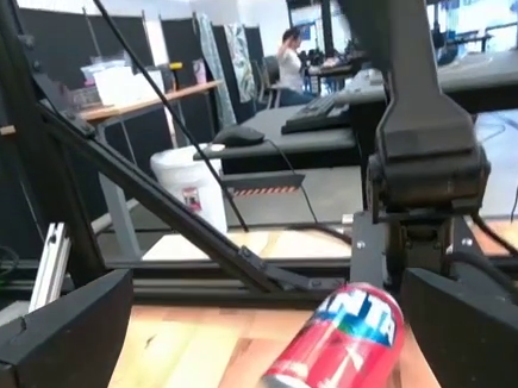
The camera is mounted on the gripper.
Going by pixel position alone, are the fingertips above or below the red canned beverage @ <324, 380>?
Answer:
In the photo, the fingertips are above the red canned beverage @ <324, 380>.
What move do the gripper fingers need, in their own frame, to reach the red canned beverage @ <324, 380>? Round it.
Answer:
4 cm to the right, 11 cm down and 8 cm forward in the hand's frame.
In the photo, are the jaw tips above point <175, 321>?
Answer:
Yes.
